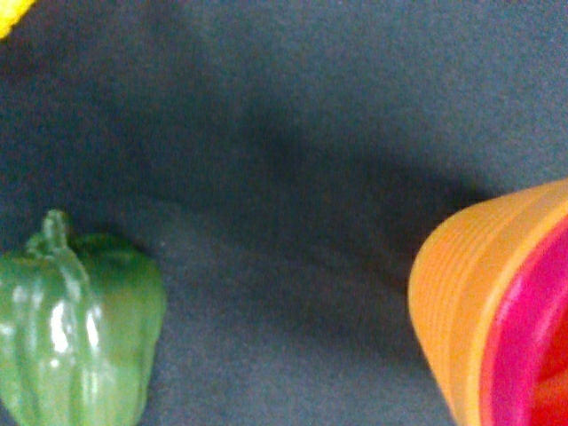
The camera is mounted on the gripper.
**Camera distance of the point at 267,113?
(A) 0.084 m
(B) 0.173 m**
B

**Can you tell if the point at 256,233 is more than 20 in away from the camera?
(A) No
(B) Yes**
A

